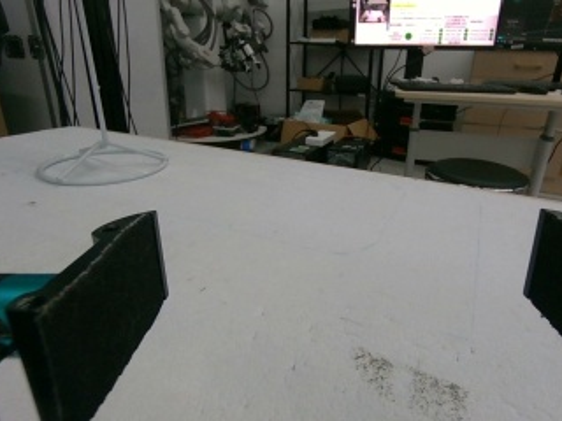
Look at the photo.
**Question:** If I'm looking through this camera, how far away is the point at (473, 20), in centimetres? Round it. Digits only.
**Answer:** 149

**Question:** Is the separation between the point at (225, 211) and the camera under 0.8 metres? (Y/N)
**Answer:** Y

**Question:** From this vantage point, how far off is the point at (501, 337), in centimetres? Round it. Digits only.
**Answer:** 19

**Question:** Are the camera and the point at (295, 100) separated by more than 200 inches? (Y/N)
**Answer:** N

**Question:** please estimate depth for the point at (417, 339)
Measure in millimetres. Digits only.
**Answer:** 187

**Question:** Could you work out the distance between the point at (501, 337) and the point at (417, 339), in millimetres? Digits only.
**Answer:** 44

